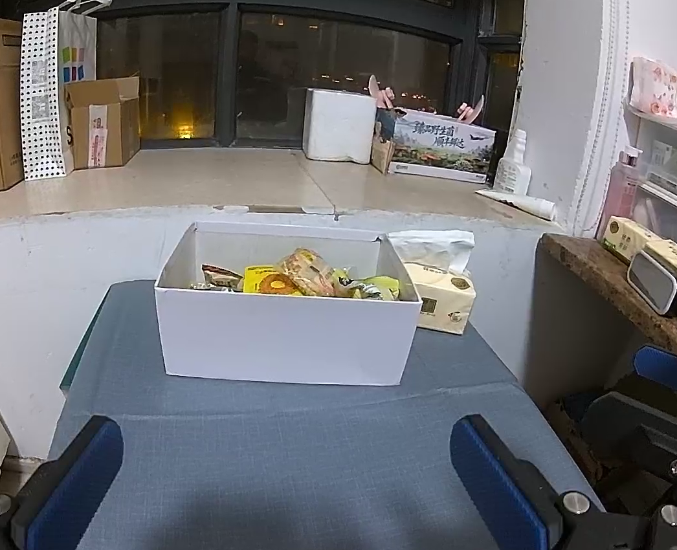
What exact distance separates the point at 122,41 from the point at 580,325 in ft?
4.922

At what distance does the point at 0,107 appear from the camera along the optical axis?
21.25 inches

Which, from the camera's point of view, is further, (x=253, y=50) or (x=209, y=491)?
(x=253, y=50)

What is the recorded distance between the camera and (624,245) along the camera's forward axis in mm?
703

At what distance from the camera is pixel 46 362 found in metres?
0.626

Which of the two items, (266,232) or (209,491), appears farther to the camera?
(266,232)

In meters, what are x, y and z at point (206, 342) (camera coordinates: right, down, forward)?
(-0.142, 0.073, 0.411)

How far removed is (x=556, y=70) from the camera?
760 mm

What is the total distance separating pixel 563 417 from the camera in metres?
1.025

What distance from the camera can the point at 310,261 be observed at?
49.9 cm

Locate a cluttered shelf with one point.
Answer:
(653, 281)

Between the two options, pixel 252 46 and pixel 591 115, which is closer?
pixel 591 115

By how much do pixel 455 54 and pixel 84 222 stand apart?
1.136m

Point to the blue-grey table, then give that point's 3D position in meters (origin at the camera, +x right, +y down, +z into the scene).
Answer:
[298, 503], at (-0.031, 0.202, 0.311)

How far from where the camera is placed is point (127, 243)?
0.576 meters

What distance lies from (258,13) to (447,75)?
607 millimetres

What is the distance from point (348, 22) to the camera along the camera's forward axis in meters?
0.992

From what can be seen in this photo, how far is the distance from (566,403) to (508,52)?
3.562ft

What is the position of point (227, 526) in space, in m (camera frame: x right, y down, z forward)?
(-0.089, 0.211, 0.277)

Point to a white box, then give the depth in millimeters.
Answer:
(283,336), 418 millimeters
